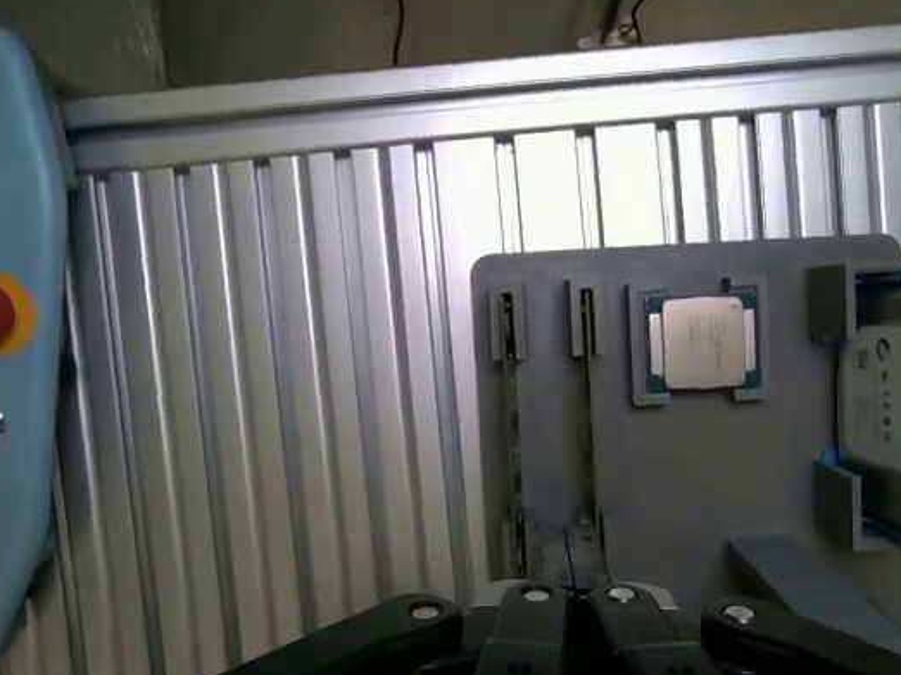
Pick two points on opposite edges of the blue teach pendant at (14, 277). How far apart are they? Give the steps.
Physical span: about 26.6 cm
Edges: (14, 37), (14, 620)
Span in pixels = 620 - 37 = 583 px
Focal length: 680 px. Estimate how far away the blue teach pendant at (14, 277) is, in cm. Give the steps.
Depth = focal length * physical span / span in pixels = 680 * 26.6 / 583 = 31.0 cm
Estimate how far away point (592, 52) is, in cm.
33.3
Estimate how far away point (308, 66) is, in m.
1.17
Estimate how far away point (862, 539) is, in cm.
29.3
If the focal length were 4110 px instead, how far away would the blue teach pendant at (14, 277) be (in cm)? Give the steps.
Depth = focal length * physical span / span in pixels = 4110 * 26.6 / 583 = 187.5 cm
